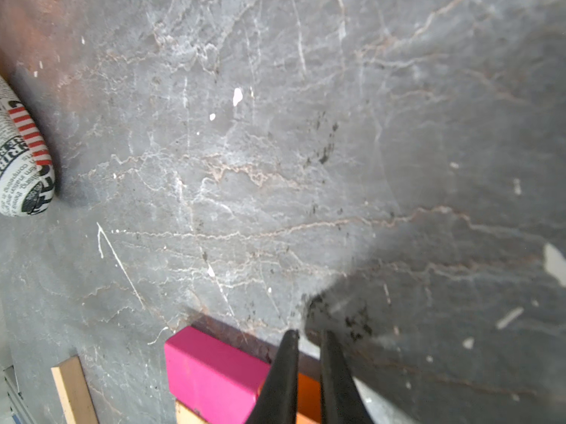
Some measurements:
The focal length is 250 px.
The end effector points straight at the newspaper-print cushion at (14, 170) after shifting 8.4 in to the left and 1.0 in up.
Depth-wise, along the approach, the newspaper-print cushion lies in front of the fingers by 4.1 in.
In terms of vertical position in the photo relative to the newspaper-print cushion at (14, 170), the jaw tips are further down.
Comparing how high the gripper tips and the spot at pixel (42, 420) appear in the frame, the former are higher.
